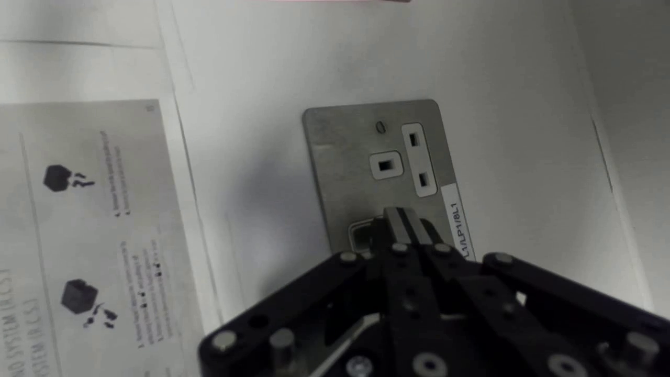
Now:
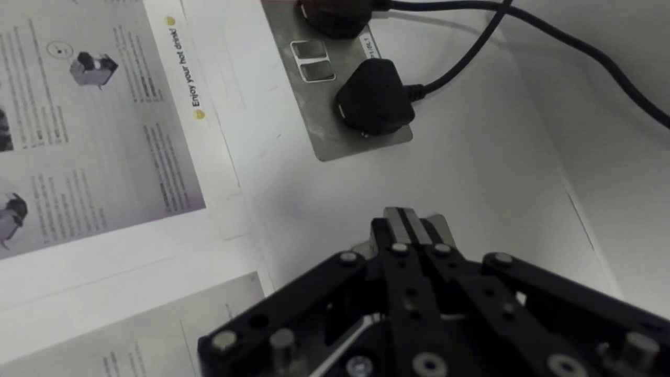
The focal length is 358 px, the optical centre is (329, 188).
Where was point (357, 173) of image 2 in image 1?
[330, 20]
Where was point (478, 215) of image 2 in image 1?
[480, 115]
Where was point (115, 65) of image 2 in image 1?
out of view
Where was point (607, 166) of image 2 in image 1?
[652, 83]
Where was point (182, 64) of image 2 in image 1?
out of view
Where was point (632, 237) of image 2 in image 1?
[665, 175]
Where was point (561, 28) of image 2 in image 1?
out of view
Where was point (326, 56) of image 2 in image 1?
out of view
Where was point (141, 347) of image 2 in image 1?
out of view
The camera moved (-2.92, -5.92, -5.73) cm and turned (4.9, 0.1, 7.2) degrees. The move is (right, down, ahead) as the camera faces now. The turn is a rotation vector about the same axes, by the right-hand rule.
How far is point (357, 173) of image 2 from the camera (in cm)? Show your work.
Match in image 1: (330, 20)
Lens distortion: small
Corrected for the turn = (330, 20) rotated by (-4.9, -0.1, -7.2) degrees = (311, 57)
Shift in y = 57 - 173 = -116 px
Pixels from centre = 57 - 188 = -131 px
Depth = (focal length × move down - pixels from centre × move ahead) / shift = (358 × (-5.92) - (-131) × (-5.73)) / (-116) = (-2119.36 - 750.63) / (-116) = -2869.99 / (-116) = 24.7 cm
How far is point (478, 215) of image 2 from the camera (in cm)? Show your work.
Match in image 1: (480, 115)
Lens distortion: small
Corrected for the turn = (480, 115) rotated by (-4.9, -0.1, -7.2) degrees = (469, 128)
Shift in y = 128 - 215 = -87 px
Pixels from centre = 128 - 188 = -60 px
Depth = (focal length × move down - pixels from centre × move ahead) / shift = (358 × (-5.92) - (-60) × (-5.73)) / (-87) = (-2119.36 - 343.8) / (-87) = -2463.16 / (-87) = 28.3 cm
